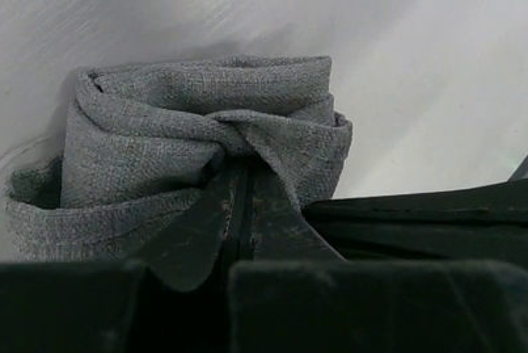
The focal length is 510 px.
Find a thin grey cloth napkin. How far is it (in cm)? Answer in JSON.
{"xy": [153, 127], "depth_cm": 12.5}
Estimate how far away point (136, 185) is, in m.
0.123
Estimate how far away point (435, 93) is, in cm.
24.2
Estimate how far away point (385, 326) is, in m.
0.031
